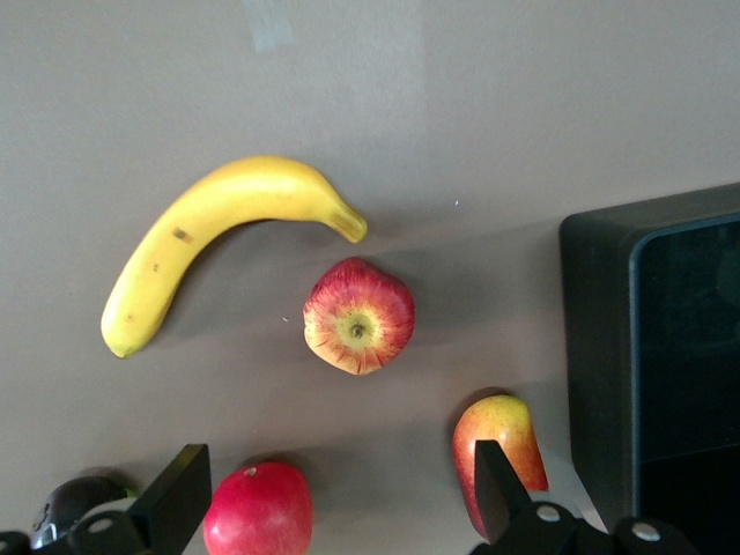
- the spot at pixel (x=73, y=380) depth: 32.9 centimeters.
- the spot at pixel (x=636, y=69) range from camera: 28.5 centimeters.
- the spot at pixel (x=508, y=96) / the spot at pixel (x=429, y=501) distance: 32.0 centimeters.
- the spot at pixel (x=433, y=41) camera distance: 27.4 centimeters.
